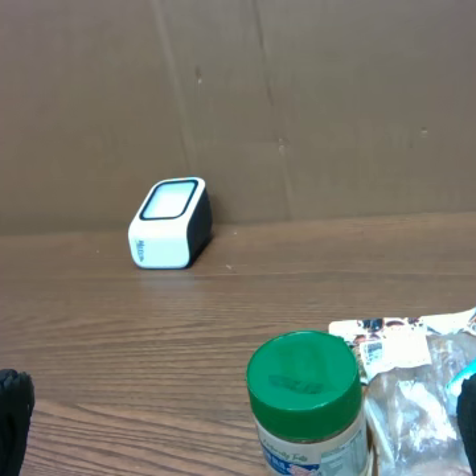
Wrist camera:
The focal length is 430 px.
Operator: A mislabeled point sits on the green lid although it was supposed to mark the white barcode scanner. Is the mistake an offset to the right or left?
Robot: Right.
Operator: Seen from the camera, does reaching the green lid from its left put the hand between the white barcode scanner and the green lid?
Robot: Yes.
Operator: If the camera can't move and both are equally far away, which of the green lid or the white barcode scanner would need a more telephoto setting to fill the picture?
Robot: The green lid.
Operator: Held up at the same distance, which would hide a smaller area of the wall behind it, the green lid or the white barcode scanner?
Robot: The green lid.
